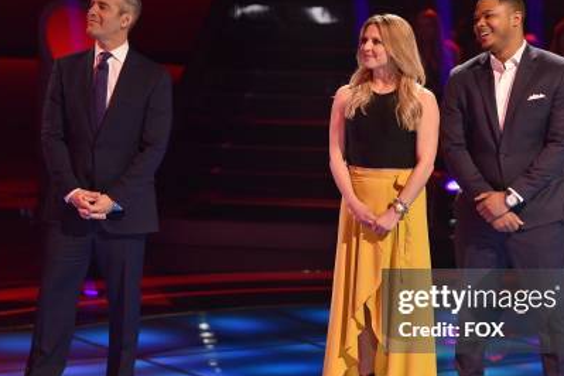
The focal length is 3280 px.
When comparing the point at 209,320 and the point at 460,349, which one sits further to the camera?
the point at 209,320

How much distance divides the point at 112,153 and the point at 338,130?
2.82 ft

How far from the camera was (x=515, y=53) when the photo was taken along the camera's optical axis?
11882 millimetres

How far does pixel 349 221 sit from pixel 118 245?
884 millimetres

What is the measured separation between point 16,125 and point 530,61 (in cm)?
2326

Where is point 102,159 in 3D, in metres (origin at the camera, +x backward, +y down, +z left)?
(-12.31, -0.11, 0.67)

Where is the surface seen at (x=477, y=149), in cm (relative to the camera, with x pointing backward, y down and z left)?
(-1200, -14, -71)

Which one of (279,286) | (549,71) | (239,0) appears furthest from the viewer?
(239,0)

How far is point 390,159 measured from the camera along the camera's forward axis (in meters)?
12.1

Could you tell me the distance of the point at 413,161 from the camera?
12.2 m

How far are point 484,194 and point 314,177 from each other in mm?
11820

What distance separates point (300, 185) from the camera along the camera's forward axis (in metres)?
23.5

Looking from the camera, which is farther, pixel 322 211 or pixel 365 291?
pixel 322 211

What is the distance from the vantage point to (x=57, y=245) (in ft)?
40.8

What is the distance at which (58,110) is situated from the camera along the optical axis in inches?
490

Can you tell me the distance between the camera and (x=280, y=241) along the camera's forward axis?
21577 millimetres

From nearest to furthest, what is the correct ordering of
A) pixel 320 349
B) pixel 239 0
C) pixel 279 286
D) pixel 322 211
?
pixel 320 349 < pixel 279 286 < pixel 322 211 < pixel 239 0

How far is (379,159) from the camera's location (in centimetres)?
1212

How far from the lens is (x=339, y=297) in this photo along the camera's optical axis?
12.4 meters

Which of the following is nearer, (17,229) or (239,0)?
(17,229)

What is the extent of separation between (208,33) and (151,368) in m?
11.5

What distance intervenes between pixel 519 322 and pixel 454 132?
3.49 meters

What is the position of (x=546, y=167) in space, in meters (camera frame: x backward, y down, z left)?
(-11.63, -0.07, -0.94)
